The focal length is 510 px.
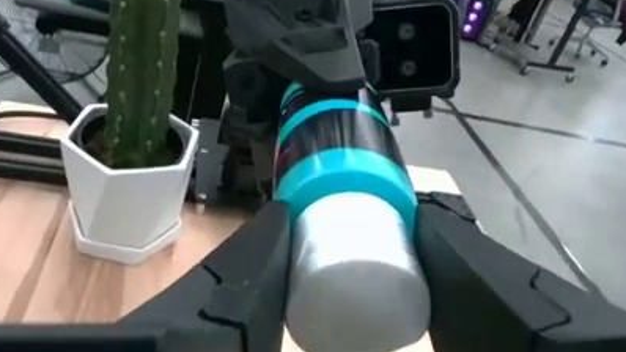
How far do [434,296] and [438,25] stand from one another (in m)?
0.19

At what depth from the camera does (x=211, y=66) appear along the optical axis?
1.10m

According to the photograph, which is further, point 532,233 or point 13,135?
point 532,233

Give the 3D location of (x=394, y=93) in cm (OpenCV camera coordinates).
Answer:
(4.2, -4.3, 26.5)

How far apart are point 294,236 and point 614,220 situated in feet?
10.92

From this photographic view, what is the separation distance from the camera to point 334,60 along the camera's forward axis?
0.16 metres

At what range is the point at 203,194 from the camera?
0.70 metres

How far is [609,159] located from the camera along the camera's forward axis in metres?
3.66

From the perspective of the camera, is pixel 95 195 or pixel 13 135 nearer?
pixel 95 195

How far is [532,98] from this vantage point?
14.023 ft

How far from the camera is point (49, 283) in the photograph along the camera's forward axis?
0.54m

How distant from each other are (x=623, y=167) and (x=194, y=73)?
351.7 centimetres

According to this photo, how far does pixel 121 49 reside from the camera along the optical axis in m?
0.47

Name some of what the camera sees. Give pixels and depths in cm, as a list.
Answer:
- cactus (143, 38): 46.2 cm
- white cap (348, 263): 9.0 cm

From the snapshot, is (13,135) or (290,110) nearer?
(290,110)

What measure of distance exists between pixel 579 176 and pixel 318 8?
352.0 centimetres

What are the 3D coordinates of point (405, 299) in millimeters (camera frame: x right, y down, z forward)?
(16, 22, 93)

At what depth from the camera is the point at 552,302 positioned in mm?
66
